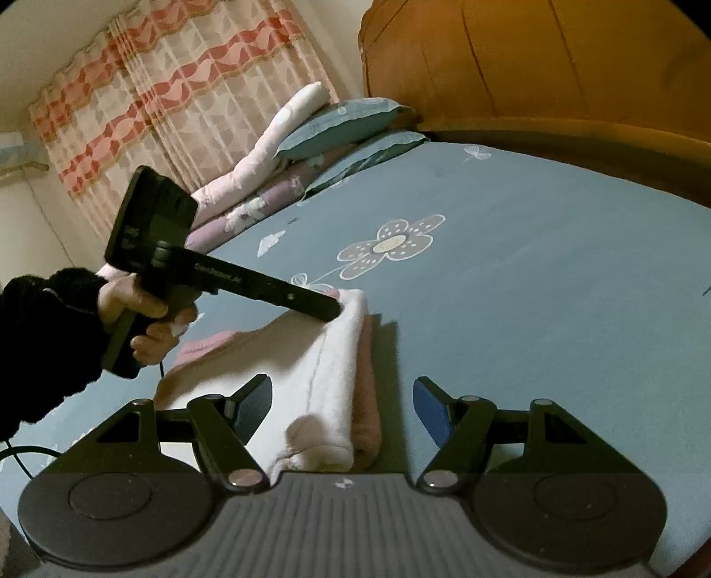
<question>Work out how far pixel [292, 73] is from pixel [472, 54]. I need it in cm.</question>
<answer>203 centimetres</answer>
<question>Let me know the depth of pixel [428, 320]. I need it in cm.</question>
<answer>26 centimetres</answer>
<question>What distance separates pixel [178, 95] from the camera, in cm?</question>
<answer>191 centimetres</answer>
